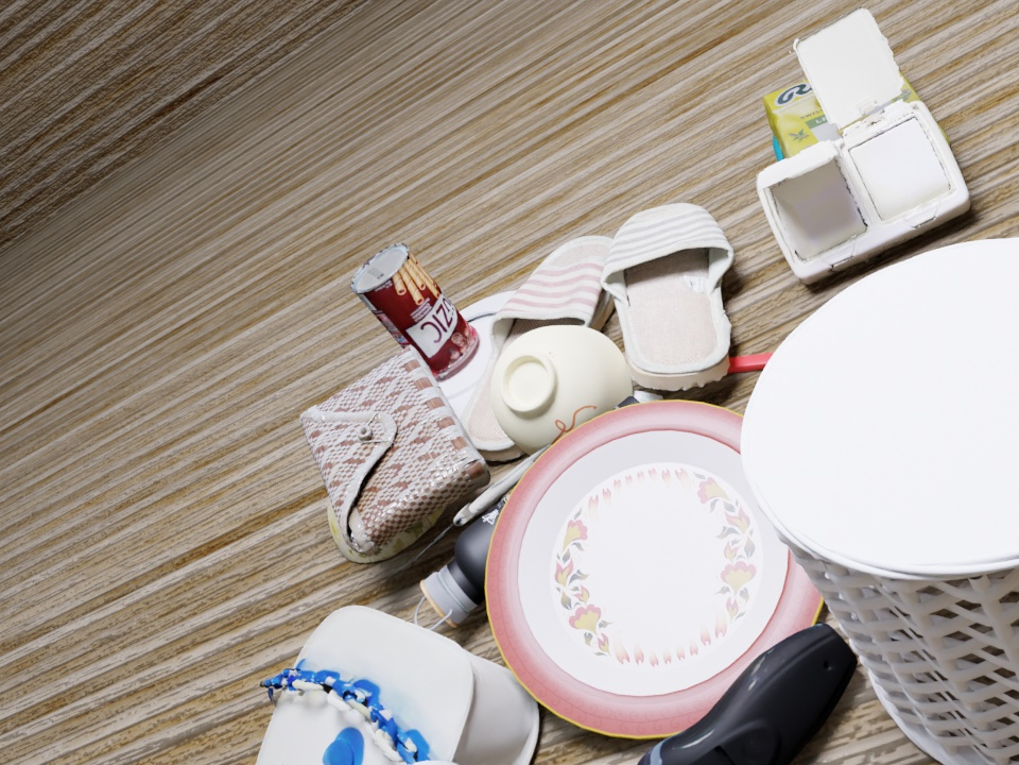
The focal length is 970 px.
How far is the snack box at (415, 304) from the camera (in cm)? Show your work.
Edge pixels: (371, 258), (462, 368)
Real size parallel to the image plane ≈ 14.2 cm
Apparent size = √((462 - 371)² + (368 - 258)²) = 143 px
Depth = focal length · real size / apparent size = 970 · 14.2 / 143 = 96.3 cm
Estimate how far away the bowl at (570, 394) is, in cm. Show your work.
Edge pixels: (494, 414), (618, 348)
Real size parallel to the image plane ≈ 11.2 cm
Apparent size = √((618 - 494)² + (414 - 348)²) = 140 px
Depth = focal length · real size / apparent size = 970 · 11.2 / 140 = 77.6 cm
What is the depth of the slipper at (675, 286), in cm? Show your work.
Edge pixels: (670, 203), (670, 392)
Real size parallel to the image plane ≈ 16.1 cm
Apparent size = 392 - 203 = 189 px
Depth = focal length · real size / apparent size = 970 · 16.1 / 189 = 82.6 cm
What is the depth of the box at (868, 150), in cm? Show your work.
Edge pixels: (798, 40), (899, 245)
Real size parallel to the image plane ≈ 17.5 cm
Apparent size = √((899 - 798)² + (245 - 40)²) = 229 px
Depth = focal length · real size / apparent size = 970 · 17.5 / 229 = 74.1 cm
